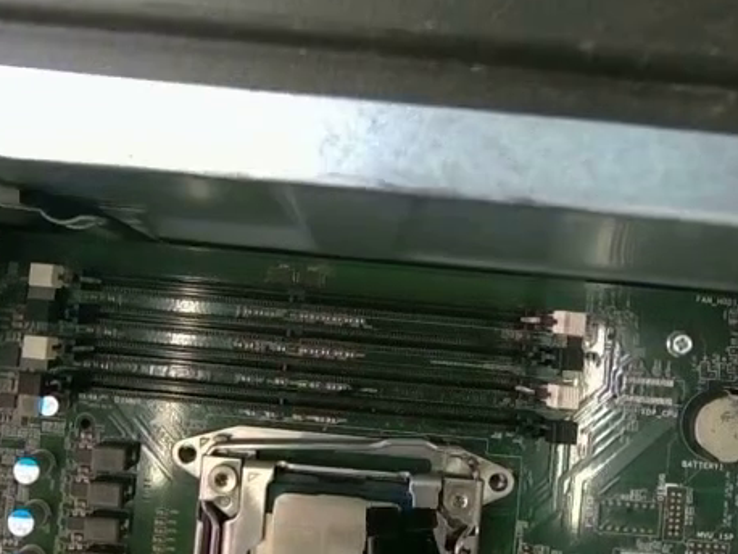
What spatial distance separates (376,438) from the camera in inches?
7.48

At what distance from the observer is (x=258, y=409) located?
0.191 m

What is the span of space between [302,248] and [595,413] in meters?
0.102

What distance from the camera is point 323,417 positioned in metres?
0.192

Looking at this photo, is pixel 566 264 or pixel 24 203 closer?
pixel 24 203

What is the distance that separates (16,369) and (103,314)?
1.28 inches

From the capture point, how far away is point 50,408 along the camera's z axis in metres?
0.183

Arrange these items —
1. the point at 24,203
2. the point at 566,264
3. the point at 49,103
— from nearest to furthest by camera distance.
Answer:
the point at 49,103, the point at 24,203, the point at 566,264

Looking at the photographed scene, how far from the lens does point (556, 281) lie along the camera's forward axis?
195 millimetres

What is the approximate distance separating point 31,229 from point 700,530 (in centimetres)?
22.3

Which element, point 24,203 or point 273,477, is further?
point 273,477

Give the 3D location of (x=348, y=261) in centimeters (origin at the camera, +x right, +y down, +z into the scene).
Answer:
(-0.6, -0.4, 18.7)

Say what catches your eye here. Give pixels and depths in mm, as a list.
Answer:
- cpu [319,527]: 183 mm

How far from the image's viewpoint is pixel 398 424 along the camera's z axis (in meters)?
0.191

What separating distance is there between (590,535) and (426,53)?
0.185 metres

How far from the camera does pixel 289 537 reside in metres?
0.182

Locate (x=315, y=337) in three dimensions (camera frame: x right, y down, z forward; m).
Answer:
(-0.016, 0.018, 0.192)

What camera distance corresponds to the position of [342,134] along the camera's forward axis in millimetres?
46
